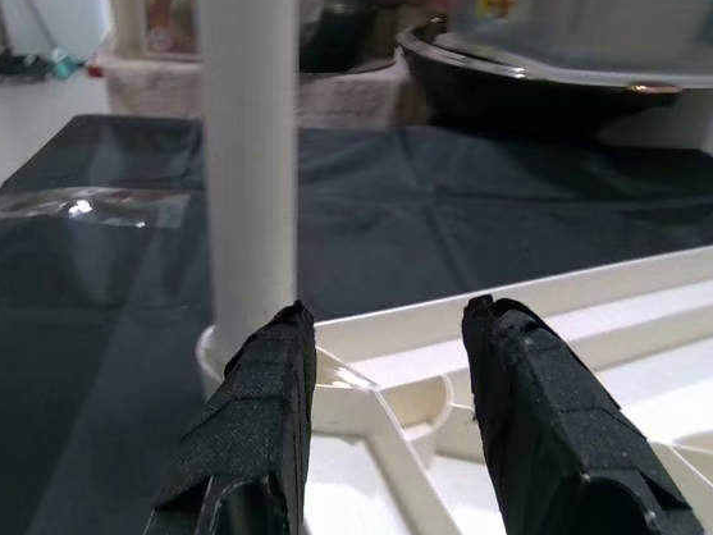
Q: Compare the spot at (158,242) with the spot at (465,152): which one is closer to the camera?
A: spot at (158,242)
Q: Which object lies further away from the lens, the spot at (146,88) or the spot at (100,370)?
A: spot at (146,88)
Q: Report the depth value at the spot at (510,178). Use cm. Digits only.
A: 54.4
Q: How far does the camera sit from the spot at (149,305)? Use cm. Digits only.
A: 32.6
Q: Can you tell how far the spot at (542,199) is from the camera? Use cm. Digits only.
A: 50.8
Q: Compute the norm of the vector from the spot at (465,152) to the spot at (100,370). Use cm. Digits only.
A: 45.3
